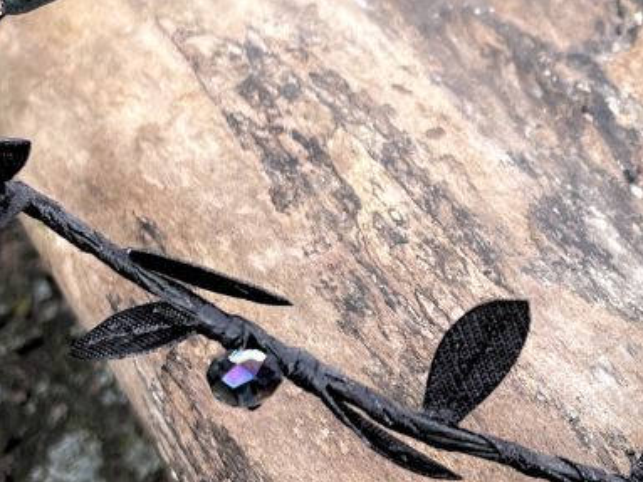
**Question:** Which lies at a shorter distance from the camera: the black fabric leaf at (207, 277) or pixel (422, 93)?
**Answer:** The black fabric leaf at (207, 277)

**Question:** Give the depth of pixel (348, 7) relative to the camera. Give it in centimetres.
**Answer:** 31.7 cm

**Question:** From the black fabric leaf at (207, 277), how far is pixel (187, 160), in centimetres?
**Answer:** 4.0 cm

